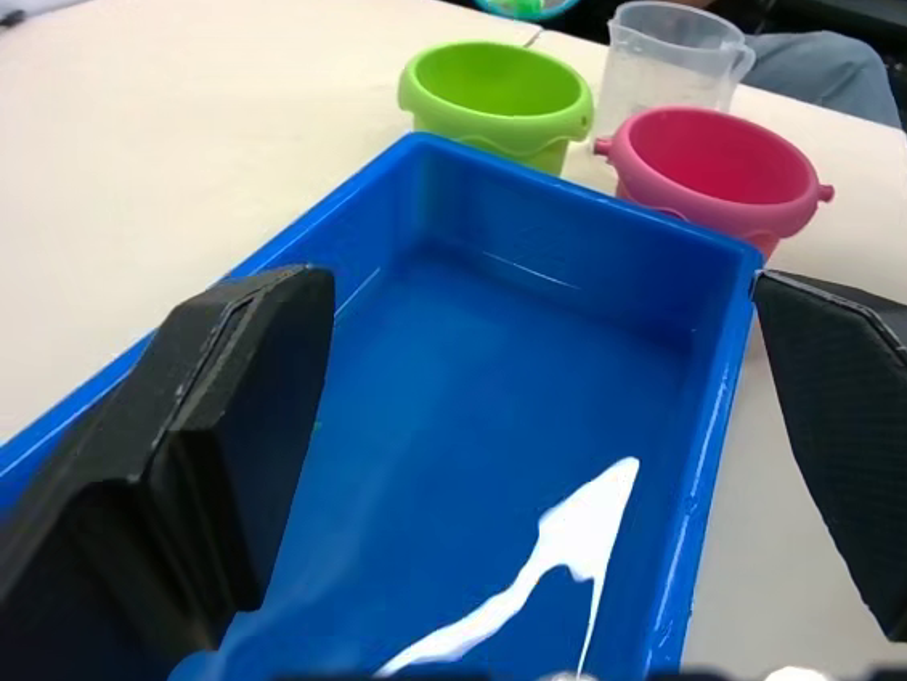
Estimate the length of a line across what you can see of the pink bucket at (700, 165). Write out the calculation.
Real size ≈ 11.6 cm
Endpoints: (617, 132), (815, 212)
Apparent size = √((815 - 617)² + (212 - 132)²) = 214 px
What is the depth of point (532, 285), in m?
0.36
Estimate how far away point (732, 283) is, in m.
0.30
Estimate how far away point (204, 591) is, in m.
0.07
